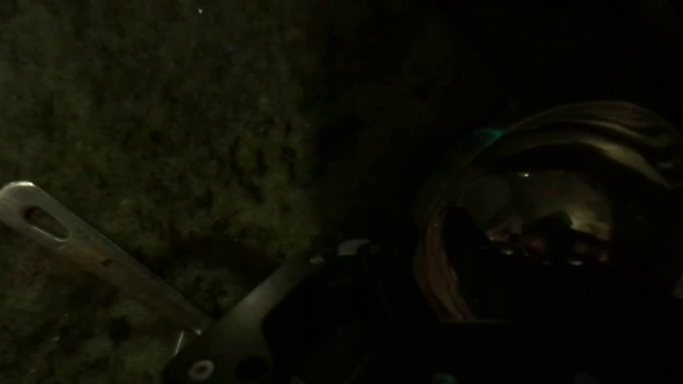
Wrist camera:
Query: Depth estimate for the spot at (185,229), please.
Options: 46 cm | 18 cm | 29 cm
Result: 18 cm
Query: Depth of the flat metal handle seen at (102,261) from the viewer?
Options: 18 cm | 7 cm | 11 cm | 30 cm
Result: 18 cm
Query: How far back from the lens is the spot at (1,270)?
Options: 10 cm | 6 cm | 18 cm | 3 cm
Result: 18 cm
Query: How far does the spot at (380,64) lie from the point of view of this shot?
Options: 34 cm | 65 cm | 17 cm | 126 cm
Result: 17 cm
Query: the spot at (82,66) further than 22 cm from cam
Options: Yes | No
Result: No
